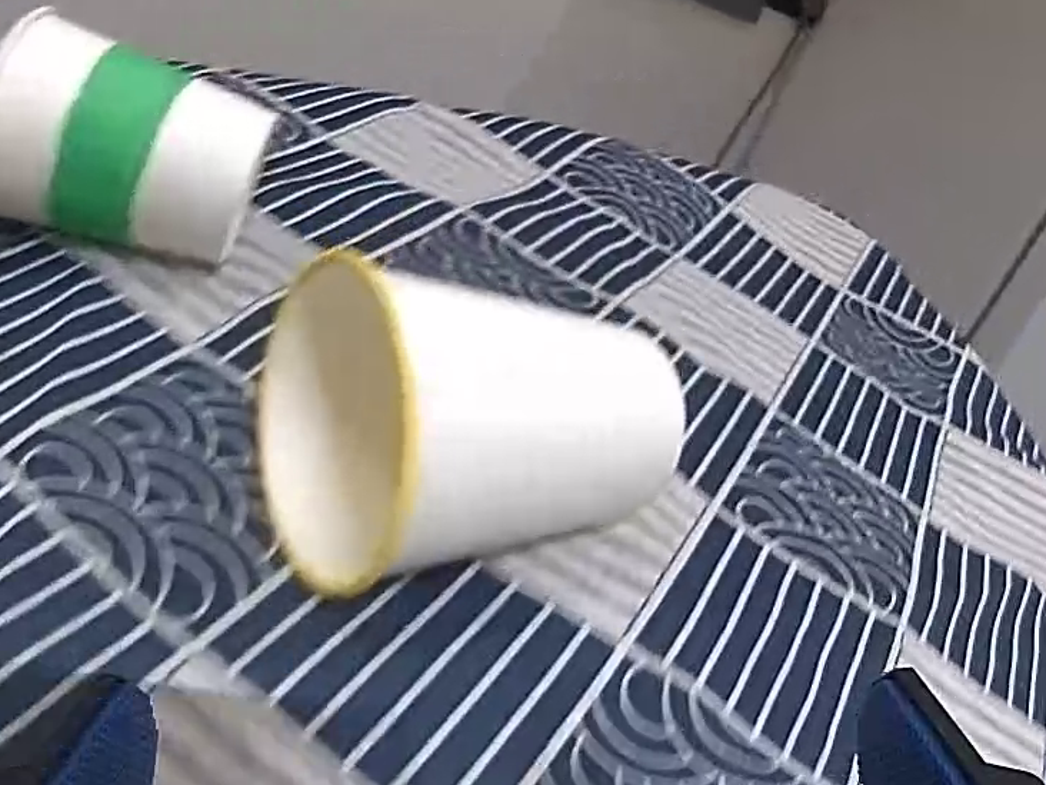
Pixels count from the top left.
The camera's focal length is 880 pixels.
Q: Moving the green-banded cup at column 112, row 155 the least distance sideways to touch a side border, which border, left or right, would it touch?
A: left
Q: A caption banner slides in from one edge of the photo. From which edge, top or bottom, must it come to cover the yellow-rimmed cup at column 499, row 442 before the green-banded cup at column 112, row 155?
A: bottom
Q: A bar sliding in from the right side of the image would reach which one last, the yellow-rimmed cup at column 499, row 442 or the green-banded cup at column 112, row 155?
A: the green-banded cup
